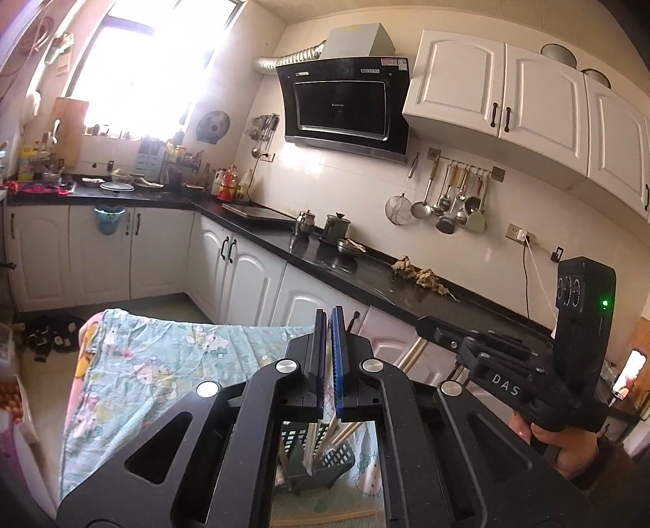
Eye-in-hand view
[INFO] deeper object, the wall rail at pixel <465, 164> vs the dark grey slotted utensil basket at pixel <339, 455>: wall rail
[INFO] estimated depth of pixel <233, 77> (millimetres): 1639
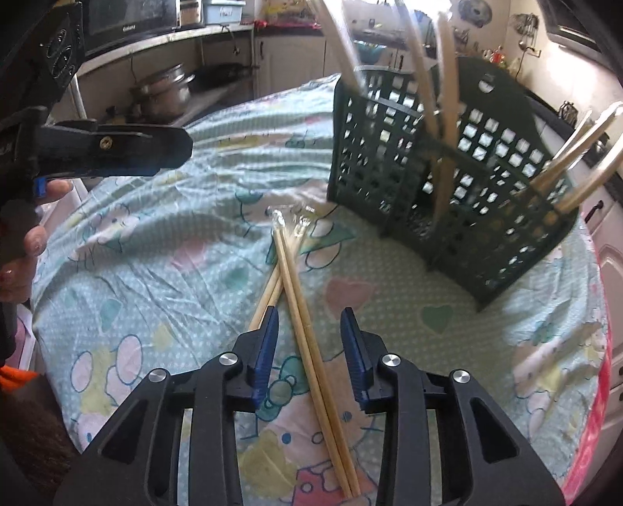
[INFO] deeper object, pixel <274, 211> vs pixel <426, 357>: pixel <274, 211>
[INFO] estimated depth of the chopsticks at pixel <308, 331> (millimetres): 139
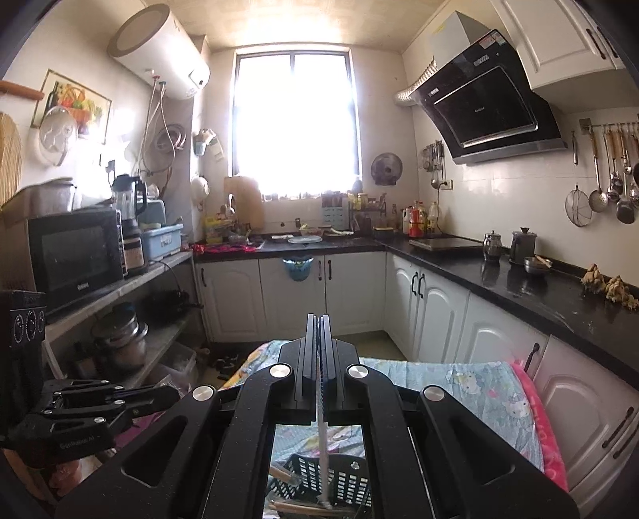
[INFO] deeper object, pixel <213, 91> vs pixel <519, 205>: pixel <213, 91>
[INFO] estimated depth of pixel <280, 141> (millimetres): 1922
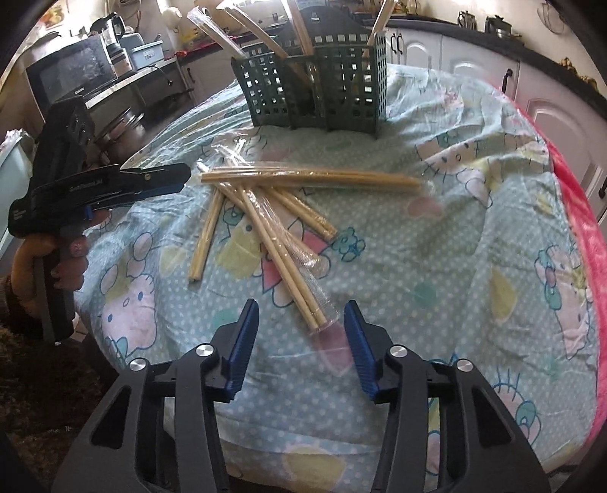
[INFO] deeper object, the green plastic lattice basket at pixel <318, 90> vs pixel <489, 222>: green plastic lattice basket at pixel <318, 90>
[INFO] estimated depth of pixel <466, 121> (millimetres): 228
